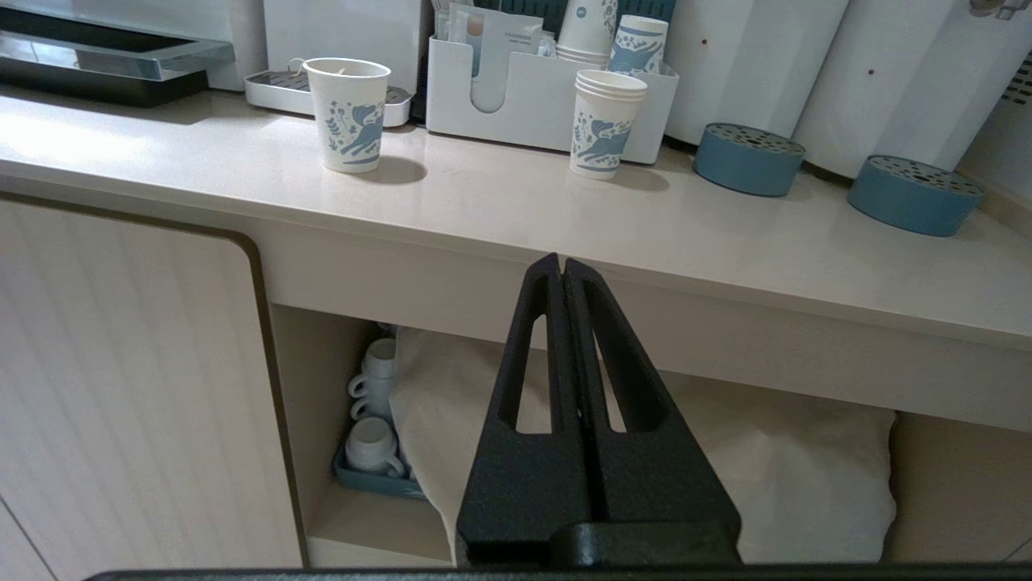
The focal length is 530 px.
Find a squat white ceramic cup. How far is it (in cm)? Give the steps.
Position in the image: (610, 94)
Endpoints: (587, 176), (614, 72)
Span in pixels = √((614 - 587)² + (176 - 72)²) = 107 px
Real span ≈ 11.2 cm
Distance from the camera = focal length · real span / span in pixels = 530 · 11.2 / 107 = 55.5 cm
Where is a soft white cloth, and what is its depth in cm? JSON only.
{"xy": [793, 446], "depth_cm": 68.6}
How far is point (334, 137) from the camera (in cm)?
47.9
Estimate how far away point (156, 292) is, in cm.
48.1
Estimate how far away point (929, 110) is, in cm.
62.0
